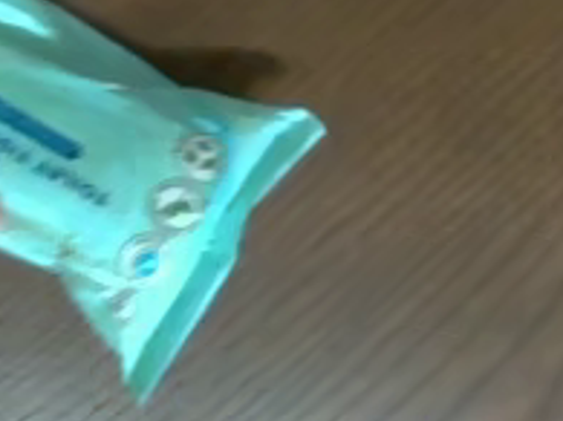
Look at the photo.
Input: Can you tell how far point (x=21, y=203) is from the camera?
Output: 22.1 cm.
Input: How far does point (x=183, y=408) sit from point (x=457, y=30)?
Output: 13.5 cm.
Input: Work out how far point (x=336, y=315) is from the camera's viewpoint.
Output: 28.0 cm.
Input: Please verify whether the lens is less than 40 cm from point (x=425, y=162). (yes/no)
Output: Yes.
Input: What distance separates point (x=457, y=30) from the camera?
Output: 27.6 cm.
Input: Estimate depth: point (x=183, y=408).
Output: 27.4 cm.
